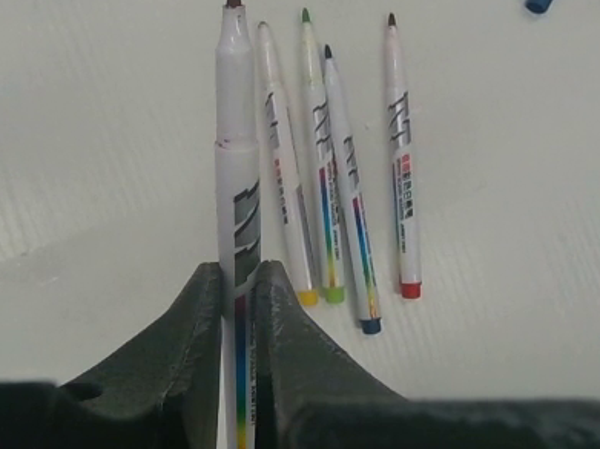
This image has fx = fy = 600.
The camera sees point <43, 150> at a depth of 0.247 meters.
The vector from point <168, 252> to point <416, 301> has a length of 0.121 meters.
In camera coordinates, point <168, 252> has a depth of 0.263 meters.
The range from the camera to point <257, 293> is 0.130 meters.
